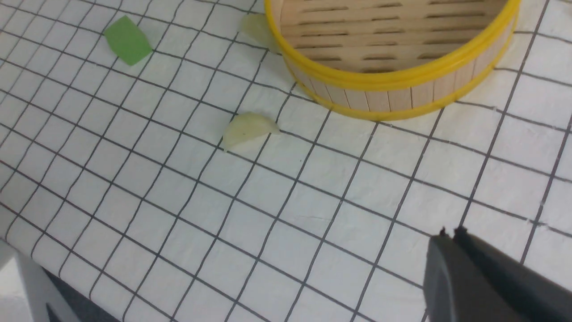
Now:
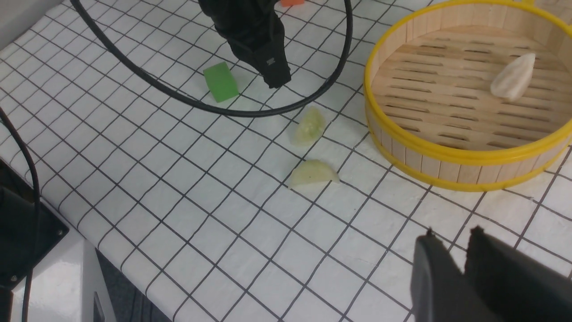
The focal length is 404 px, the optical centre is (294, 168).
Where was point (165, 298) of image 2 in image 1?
[111, 301]
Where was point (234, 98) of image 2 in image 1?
[147, 57]
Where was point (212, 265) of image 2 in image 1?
[155, 256]
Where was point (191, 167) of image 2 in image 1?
[114, 148]
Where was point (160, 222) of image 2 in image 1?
[91, 218]
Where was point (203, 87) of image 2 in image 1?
[111, 52]
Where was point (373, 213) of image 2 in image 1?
[321, 161]
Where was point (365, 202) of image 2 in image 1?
[311, 150]
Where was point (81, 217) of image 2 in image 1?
[8, 228]
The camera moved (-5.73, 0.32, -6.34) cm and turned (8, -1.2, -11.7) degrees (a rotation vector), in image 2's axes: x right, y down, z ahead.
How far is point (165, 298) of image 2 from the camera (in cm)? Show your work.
Same point in image 1: (111, 301)
Lens distortion: small
Without the rotation = (111, 301) rotated by (-8, 1.2, 11.7) degrees = (82, 323)
Disparity in x = 82 − 165 = -83 px
Pixels from centre = 82 − 294 = -212 px
Depth = (focal length × move right − pixels from centre × move ahead) ÷ disparity = (404 × (-5.73) − (-212) × (-6.34)) ÷ (-83) = (-2314.92 − 1344.08) ÷ (-83) = -3659 ÷ (-83) = 44.1 cm
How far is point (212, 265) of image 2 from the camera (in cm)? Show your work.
Same point in image 1: (155, 256)
Lens distortion: small
Without the rotation = (155, 256) rotated by (-8, 1.2, 11.7) degrees = (138, 285)
Disparity in x = 138 − 212 = -74 px
Pixels from centre = 138 − 294 = -156 px
Depth = (focal length × move right − pixels from centre × move ahead) ÷ disparity = (404 × (-5.73) − (-156) × (-6.34)) ÷ (-74) = (-2314.92 − 989.04) ÷ (-74) = -3303.96 ÷ (-74) = 44.6 cm
